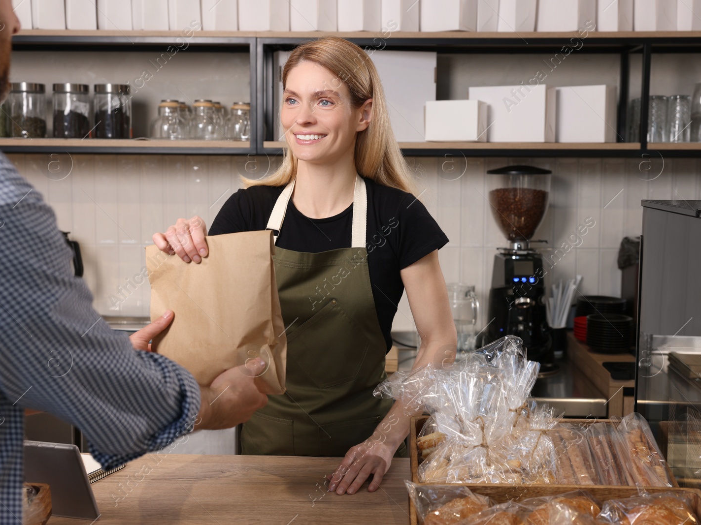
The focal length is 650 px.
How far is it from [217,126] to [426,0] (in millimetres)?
904

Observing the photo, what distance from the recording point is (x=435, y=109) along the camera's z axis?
2326 millimetres

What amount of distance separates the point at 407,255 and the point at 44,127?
1.70 m

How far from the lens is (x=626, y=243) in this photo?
2566 mm

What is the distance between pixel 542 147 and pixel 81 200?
184 cm

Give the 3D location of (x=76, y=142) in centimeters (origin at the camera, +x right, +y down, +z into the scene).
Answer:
(-99, -43, 234)

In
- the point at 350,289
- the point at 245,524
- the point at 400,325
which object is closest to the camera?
the point at 245,524

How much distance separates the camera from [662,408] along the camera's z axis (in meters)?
0.94

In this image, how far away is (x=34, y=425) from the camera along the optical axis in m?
2.22

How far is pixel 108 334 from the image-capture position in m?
0.66

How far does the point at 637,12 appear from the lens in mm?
2291

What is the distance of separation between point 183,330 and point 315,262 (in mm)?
570

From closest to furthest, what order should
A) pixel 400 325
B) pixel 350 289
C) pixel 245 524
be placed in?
1. pixel 245 524
2. pixel 350 289
3. pixel 400 325

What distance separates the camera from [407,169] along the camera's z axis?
169 centimetres

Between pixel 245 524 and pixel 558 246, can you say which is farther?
pixel 558 246

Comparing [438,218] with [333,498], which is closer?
[333,498]

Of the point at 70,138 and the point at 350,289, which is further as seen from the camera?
the point at 70,138

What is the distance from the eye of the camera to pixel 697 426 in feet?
2.79

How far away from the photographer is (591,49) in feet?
8.09

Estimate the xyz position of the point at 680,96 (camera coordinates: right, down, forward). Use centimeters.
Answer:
(121, -61, 236)

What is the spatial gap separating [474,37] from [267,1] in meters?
0.75

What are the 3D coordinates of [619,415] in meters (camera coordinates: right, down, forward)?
(0.87, 0.49, 2.08)

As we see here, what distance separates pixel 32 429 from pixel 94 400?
184 cm
